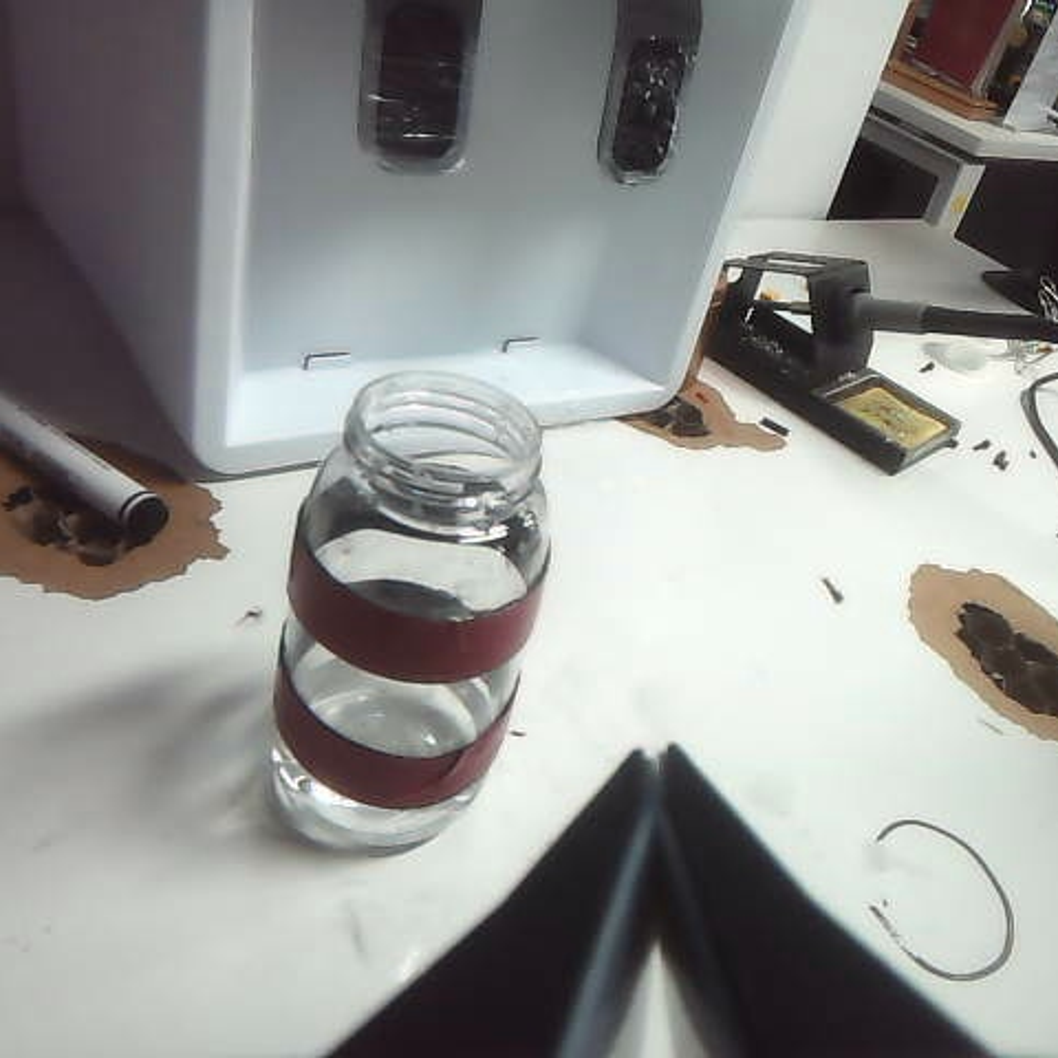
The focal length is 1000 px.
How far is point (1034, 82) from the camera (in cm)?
176.9
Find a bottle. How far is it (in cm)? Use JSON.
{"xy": [419, 556], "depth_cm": 25.5}
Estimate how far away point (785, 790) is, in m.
0.38
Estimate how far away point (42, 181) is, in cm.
52.9
